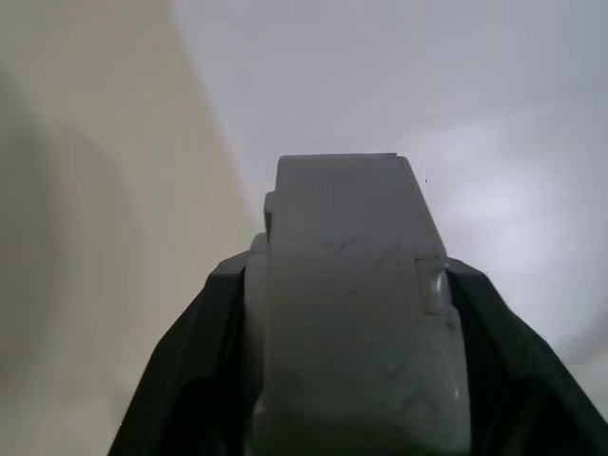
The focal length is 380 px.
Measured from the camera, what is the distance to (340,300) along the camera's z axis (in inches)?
2.56

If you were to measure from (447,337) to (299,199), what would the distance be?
40 millimetres

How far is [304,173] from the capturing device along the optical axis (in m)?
0.089

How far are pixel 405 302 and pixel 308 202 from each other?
0.096 feet

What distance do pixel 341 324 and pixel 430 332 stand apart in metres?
0.015

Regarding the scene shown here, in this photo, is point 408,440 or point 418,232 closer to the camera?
point 408,440

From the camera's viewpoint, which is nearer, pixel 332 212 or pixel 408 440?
pixel 408 440

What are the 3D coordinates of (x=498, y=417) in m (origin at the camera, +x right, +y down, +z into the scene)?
(0.031, 0.031, 0.061)

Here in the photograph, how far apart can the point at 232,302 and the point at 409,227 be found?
38 millimetres

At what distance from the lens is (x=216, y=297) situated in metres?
0.071

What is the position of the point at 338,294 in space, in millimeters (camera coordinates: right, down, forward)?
(6, 12, 66)

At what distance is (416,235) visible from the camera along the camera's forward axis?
0.244 ft

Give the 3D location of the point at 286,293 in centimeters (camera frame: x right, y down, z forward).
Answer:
(-0.3, 1.1, 6.6)

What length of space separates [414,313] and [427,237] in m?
0.017

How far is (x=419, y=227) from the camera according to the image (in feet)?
0.250

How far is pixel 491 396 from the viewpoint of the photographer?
6.1 centimetres

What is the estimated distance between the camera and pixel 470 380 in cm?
6.5

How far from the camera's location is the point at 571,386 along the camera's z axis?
0.061m

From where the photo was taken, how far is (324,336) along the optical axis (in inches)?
2.42
